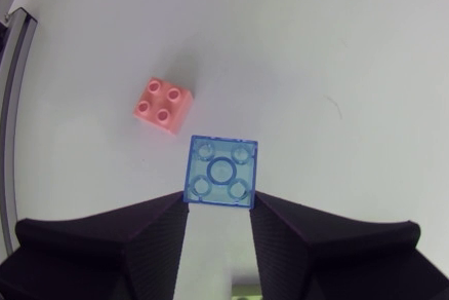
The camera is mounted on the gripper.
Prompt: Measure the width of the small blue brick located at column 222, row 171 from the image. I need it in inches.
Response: 1.2

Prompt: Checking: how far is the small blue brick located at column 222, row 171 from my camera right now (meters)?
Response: 0.101

